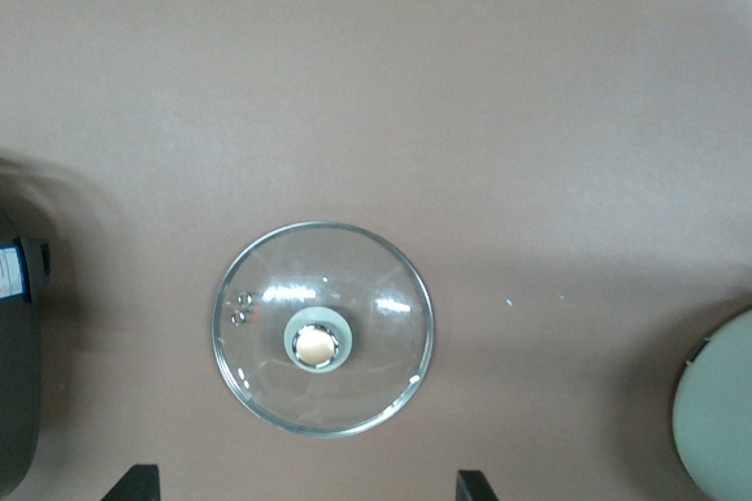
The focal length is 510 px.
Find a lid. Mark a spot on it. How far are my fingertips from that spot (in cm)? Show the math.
Where the fingertips would meet: at (308, 496), depth ≈ 16.4 cm
Lid: at (324, 321), depth ≈ 50.1 cm
Ahead = object depth - fingertip depth = 50.1 - 16.4 = 33.7 cm
Right of the fingertips ≈ -0.6 cm
Down from the fingertips ≈ -4.8 cm
Total distance = √(ahead² + right² + down²) = √(33.7² + (-0.6)² + (-4.8)²) = 34.0 cm
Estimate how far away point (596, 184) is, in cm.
51.5
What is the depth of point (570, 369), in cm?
55.0
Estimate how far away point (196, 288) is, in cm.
55.0
